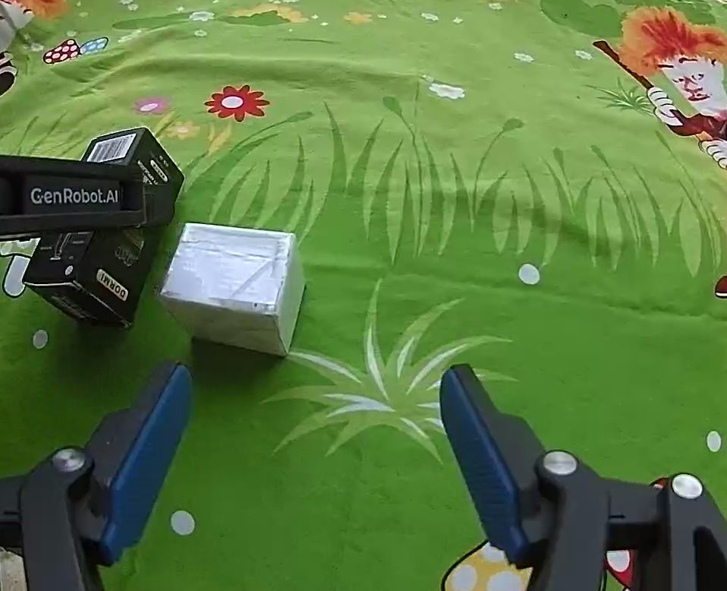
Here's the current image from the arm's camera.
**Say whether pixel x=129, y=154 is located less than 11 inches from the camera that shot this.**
yes

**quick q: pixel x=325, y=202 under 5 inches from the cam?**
no

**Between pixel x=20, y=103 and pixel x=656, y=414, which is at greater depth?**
Between pixel x=20, y=103 and pixel x=656, y=414, the one lying at greater depth is pixel x=20, y=103.

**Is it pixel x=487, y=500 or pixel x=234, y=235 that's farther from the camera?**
Looking at pixel x=487, y=500 and pixel x=234, y=235, the one further back is pixel x=234, y=235.

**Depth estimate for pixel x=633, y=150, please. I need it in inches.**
Looking through the camera, pixel x=633, y=150 is about 9.4 inches away.

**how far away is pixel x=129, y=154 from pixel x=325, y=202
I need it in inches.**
In the real scene, pixel x=325, y=202 and pixel x=129, y=154 are separated by 3.7 inches, point to point.

